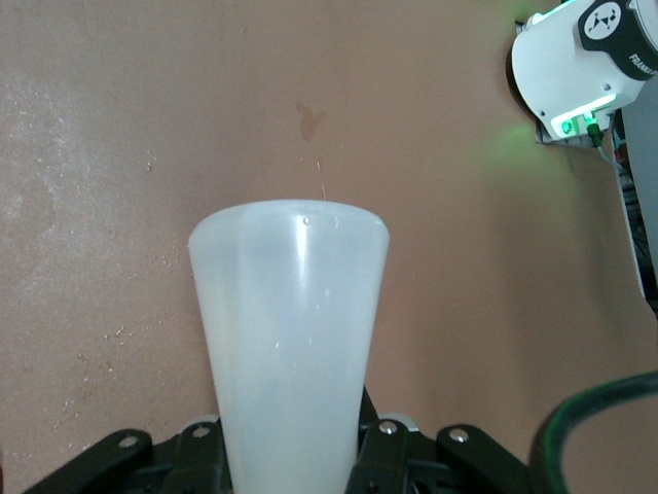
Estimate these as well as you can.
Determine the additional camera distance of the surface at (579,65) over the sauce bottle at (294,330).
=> Estimated 365 millimetres.
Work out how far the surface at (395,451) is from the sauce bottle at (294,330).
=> ~42 millimetres
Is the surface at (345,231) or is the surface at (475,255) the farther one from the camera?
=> The surface at (475,255).
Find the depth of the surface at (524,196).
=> Roughly 529 millimetres from the viewpoint.
